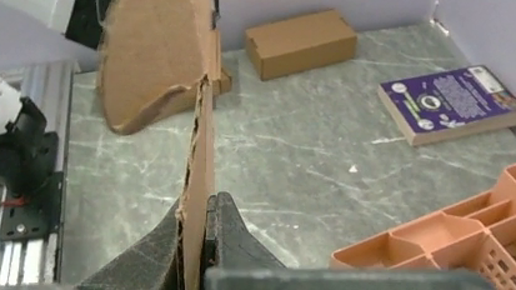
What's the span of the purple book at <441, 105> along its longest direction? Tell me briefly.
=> Somewhere around 20.0 centimeters.
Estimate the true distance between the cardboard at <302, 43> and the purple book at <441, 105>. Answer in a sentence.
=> That's roughly 25.5 centimeters.
